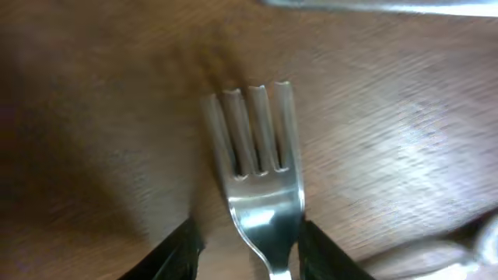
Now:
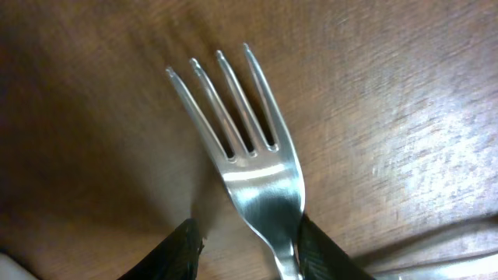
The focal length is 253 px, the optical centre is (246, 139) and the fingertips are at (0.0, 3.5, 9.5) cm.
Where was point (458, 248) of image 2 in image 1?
[419, 263]
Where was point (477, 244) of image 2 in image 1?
[434, 259]
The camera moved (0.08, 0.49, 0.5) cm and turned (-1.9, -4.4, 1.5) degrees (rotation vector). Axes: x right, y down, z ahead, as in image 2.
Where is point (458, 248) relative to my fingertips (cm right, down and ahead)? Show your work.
In image 1: (419, 263)
Lens distortion: small
Without the rotation = (419, 263) rotated by (1.9, 4.4, -1.5) degrees = (449, 255)
Shift in x = 449 - 458 = -9 px, too small to triangulate
Estimated depth ~ 9.3 cm
Right of the camera ~ 7.9 cm
Down from the camera ~ 4.1 cm
Offset = (right, down, depth) - fingertips = (7.9, 4.1, 9.3) - (0.0, 3.5, 9.5) = (7.9, 0.6, -0.2) cm
Between the fingers? no
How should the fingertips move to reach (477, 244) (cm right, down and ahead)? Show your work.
In image 1: (434, 259)
Lens distortion: small, but the parallax is too slight for a reliable depth
Estimated depth ~ 9.2 cm
Right of the camera = (x - centre x) * depth / focal length = (477 - 246) * 9.2 / 253 = 8.4 cm
Down from the camera = (y - centre y) * depth / focal length = (244 - 139) * 9.2 / 253 = 3.8 cm
Offset = (right, down, depth) - fingertips = (8.4, 3.8, 9.2) - (0.0, 3.5, 9.5) = (8.4, 0.3, -0.3) cm
Between the fingers? no
